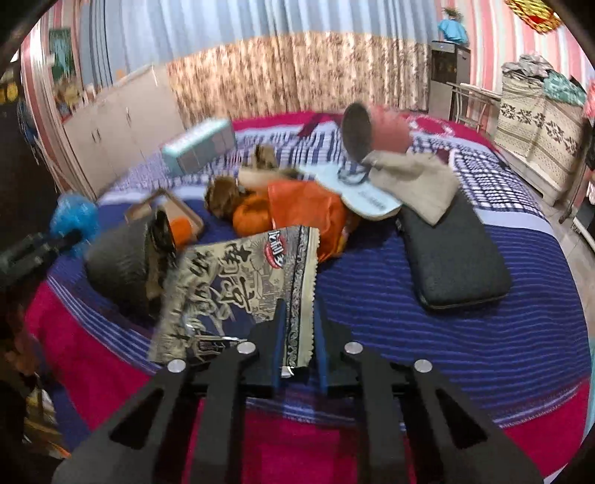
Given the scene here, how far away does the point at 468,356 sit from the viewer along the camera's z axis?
96 mm

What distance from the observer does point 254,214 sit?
0.175 meters

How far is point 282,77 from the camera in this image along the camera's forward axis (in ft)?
5.852

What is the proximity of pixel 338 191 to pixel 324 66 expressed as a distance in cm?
238.5

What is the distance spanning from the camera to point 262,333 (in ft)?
0.289

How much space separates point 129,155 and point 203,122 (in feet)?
5.458

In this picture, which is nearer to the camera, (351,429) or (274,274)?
(351,429)

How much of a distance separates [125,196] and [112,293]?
247 mm

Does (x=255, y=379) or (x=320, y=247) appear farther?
(x=320, y=247)

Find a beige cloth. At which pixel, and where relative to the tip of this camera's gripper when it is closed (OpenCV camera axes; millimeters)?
[413,182], offset (98, -89, 46)

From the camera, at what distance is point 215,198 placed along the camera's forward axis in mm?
203

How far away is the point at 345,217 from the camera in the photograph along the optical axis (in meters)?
0.157

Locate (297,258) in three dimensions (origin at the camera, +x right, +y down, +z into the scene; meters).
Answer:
(0.000, 0.008, 0.128)

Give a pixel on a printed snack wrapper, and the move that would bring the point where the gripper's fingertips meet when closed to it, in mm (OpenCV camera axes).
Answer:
(238, 286), offset (-36, -12, 1)

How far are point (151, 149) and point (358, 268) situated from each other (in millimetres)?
2019

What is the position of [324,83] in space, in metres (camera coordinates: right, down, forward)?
(0.272, -1.646, 1.916)

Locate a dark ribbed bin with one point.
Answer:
[123, 260]

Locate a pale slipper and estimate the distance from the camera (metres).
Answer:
(356, 194), 0.167 metres

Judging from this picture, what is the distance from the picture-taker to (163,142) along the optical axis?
5.122 ft

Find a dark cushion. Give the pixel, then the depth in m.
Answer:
[450,253], 0.135 m

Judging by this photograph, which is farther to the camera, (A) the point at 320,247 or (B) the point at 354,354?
(A) the point at 320,247

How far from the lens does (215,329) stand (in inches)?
4.62
